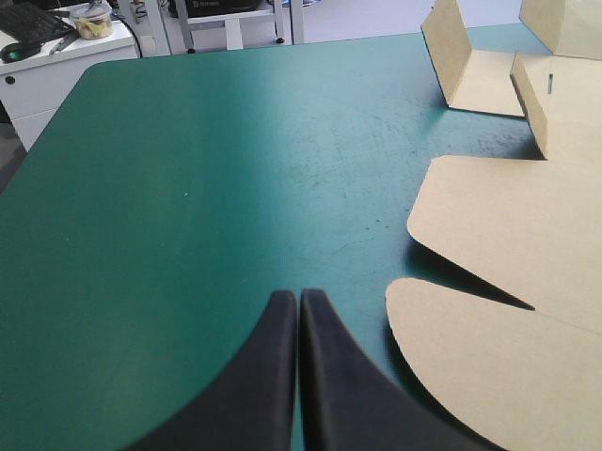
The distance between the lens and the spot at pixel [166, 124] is 55.0 cm.
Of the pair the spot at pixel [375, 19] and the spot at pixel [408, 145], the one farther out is the spot at pixel [375, 19].
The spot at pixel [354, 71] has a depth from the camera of 62.8 cm.
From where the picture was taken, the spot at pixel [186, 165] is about 48.3 cm away.
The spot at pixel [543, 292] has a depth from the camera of 33.5 cm.
